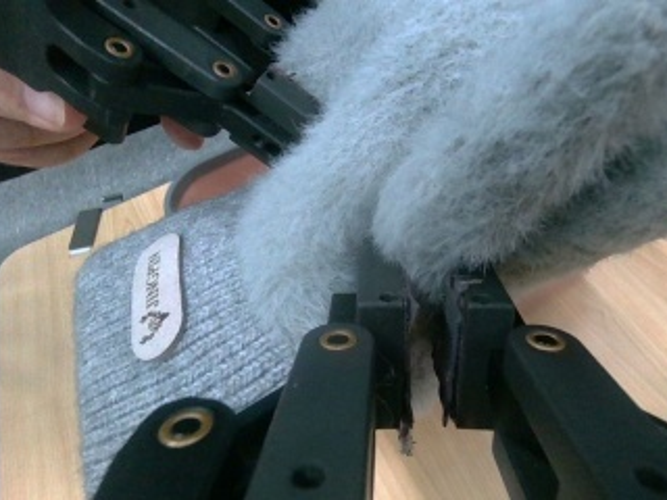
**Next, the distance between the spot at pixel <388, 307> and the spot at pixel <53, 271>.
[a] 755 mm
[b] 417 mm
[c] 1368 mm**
[b] 417 mm

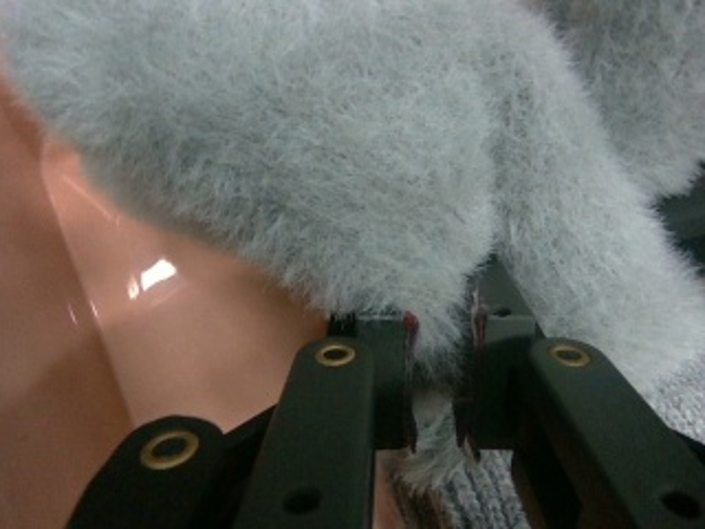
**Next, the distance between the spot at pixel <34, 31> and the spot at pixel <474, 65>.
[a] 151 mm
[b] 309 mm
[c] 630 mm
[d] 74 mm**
[d] 74 mm

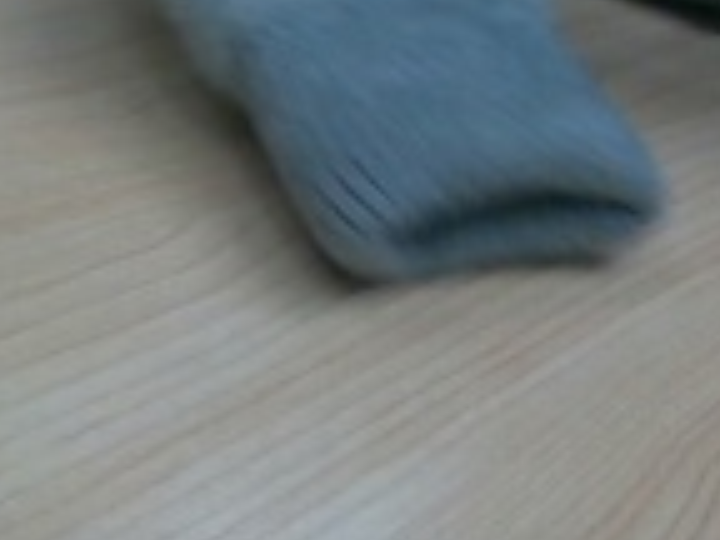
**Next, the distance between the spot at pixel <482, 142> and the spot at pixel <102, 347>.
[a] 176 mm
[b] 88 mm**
[b] 88 mm

